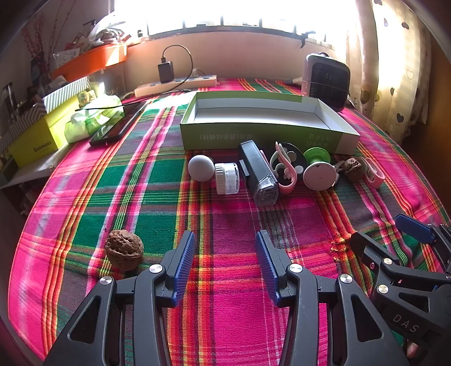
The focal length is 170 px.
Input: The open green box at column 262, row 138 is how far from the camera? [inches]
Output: 7.6 in
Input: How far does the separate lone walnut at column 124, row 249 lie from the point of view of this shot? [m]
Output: 0.095 m
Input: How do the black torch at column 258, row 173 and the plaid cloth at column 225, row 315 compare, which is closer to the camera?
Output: the plaid cloth
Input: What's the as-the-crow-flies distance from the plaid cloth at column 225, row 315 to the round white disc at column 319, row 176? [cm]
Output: 14.0 cm
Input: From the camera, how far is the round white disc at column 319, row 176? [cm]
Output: 14.6 cm
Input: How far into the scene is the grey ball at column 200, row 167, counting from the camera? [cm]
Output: 15.6 cm
